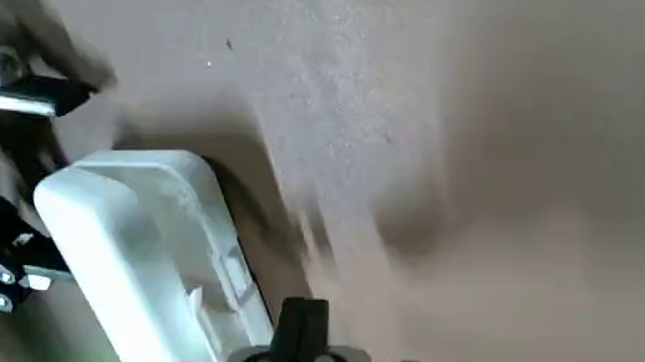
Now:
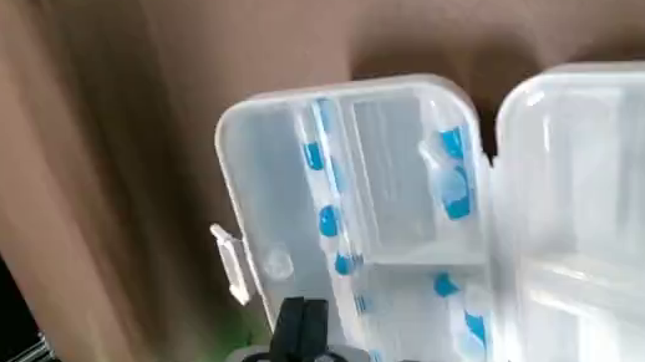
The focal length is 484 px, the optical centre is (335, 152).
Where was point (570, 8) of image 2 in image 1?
[101, 120]
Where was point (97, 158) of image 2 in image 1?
out of view
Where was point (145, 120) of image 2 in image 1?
out of view
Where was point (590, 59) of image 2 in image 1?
[118, 144]
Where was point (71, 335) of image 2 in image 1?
out of view
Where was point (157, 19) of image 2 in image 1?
out of view
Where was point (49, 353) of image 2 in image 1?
out of view
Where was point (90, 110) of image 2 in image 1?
out of view
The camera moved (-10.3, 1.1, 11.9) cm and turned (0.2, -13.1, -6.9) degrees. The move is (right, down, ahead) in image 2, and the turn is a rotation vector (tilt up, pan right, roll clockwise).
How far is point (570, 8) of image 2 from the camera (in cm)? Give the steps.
In image 1: (101, 120)
Lens distortion: small
Without the rotation = (101, 120) rotated by (-0.2, 13.1, 6.9) degrees = (231, 105)
Disparity in x = 231 - 570 = -339 px
Pixels from centre = 231 - 335 = -104 px
Depth = (focal length × move right - pixels from centre × move ahead) / disparity = (484 × (-10.3) - (-104) × 11.9) / (-339) = (-4985.2 - (-1237.6)) / (-339) = -3747.6 / (-339) = 11.1 cm
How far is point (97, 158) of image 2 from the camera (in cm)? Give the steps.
In image 1: out of view, so can't triangulate
Depth by eye ≈ 36.4 cm
